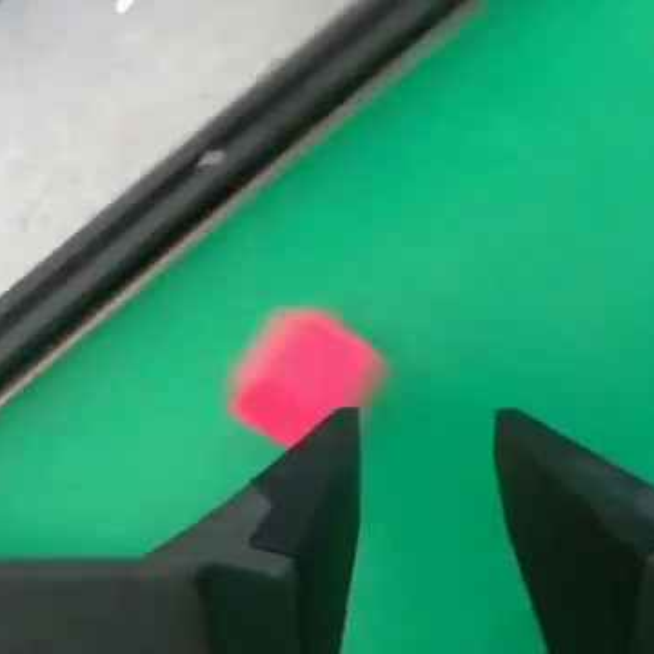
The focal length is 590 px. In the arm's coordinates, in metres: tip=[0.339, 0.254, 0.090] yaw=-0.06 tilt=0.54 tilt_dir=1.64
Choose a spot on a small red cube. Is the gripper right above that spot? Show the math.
Small red cube: pixel (309, 371)
Spot straight below the gripper: (428, 439)
Offset right in the image ≈ -0.036 m
Offset up in the image ≈ 0.020 m
Image right, in the arm's axes = (cos(yaw), sin(yaw)) = (cos(-0.06), sin(-0.06)) = (0.998, -0.060)
Image up, in the arm's axes = (-sin(yaw), cos(yaw)) = (0.060, 0.998)
Move = offset right · image right + offset up · image up = -0.036 · (0.998, -0.060) + 0.020 · (0.060, 0.998) = (-0.035, 0.022) m
New position = tip + move = (0.339, 0.254) + (-0.035, 0.022) = (0.304, 0.276) m
Distance to move = √((-0.035)² + 0.022²) = 0.041 m
Lined up (within 0.02 m)? 0.041 ≥ 0.02, so no
